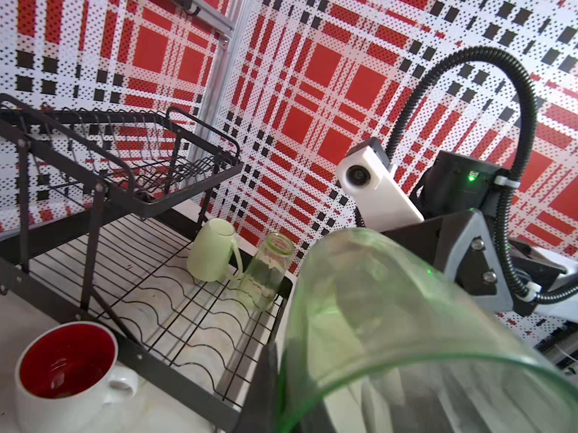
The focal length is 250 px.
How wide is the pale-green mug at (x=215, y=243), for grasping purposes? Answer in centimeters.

10 cm, roughly.

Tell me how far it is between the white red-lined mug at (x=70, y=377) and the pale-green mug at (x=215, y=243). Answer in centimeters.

Roughly 26 cm.

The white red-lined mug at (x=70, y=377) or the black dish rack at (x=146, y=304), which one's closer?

The white red-lined mug.

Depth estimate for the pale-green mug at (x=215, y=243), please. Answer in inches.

The depth is 19 in.

